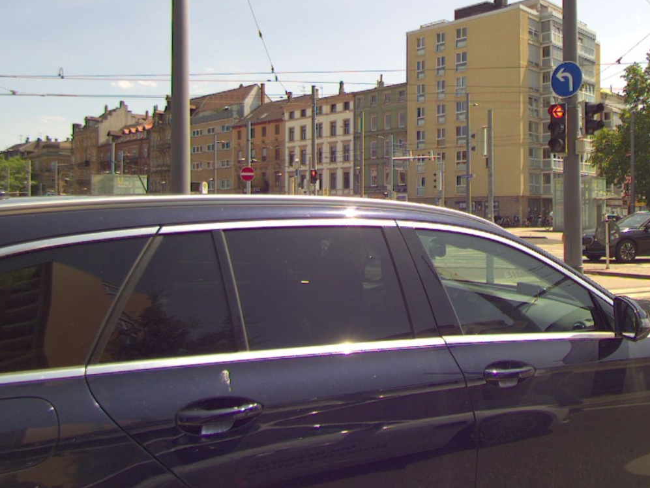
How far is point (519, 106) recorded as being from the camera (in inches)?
2623

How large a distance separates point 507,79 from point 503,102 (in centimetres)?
236

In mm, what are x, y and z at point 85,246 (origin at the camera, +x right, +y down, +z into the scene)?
(-655, 4, 1821)

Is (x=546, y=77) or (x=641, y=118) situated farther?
(x=641, y=118)

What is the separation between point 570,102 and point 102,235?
254 feet

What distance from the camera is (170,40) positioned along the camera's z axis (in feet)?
29.9

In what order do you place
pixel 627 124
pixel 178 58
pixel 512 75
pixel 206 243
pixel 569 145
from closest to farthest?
pixel 206 243
pixel 178 58
pixel 627 124
pixel 512 75
pixel 569 145

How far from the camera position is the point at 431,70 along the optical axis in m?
74.1

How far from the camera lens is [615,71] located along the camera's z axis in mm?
67201

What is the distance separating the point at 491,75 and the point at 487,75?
0.50 metres

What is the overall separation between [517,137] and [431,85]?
13102 mm

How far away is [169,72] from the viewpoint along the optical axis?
30.1ft

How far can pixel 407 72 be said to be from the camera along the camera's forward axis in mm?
76625

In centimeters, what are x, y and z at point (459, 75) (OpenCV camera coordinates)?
(1546, -1853, 7186)

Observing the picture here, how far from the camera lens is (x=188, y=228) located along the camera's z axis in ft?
6.41

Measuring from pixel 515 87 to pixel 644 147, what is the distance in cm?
1419

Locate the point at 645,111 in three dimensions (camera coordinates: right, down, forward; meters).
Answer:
(33.19, -13.05, 63.66)

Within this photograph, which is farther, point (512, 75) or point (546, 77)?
point (512, 75)

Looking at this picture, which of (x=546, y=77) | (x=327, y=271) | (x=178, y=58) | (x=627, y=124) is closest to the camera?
(x=327, y=271)

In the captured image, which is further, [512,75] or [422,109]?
[422,109]

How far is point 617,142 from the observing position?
65.9 meters

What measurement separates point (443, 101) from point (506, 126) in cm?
915

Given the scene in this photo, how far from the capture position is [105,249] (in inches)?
78.1
